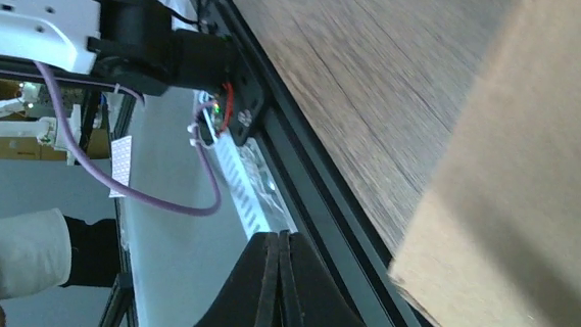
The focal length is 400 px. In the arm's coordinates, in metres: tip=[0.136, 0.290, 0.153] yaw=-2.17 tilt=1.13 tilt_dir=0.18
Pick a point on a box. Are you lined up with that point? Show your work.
Box: at (496, 263)
Going straight down, the gripper lands at: (552, 237)
Error right in the image ≈ -0.026 m
Error up in the image ≈ -0.013 m
Image right, in the arm's axes = (cos(yaw), sin(yaw)) = (cos(-2.17), sin(-2.17)) = (-0.564, -0.826)
Image up, in the arm's axes = (-sin(yaw), cos(yaw)) = (0.826, -0.564)
Move = error right × image right + error up × image up = -0.026 × (-0.564, -0.826) + (-0.013) × (0.826, -0.564) = (0.004, 0.029) m
Target = tip + move = (0.136, 0.290) + (0.004, 0.029) = (0.140, 0.319) m
Length of the move = √(0.004² + 0.029²) = 0.029 m
Lined up (within 0.02 m)? 0.029 ≥ 0.02, so no
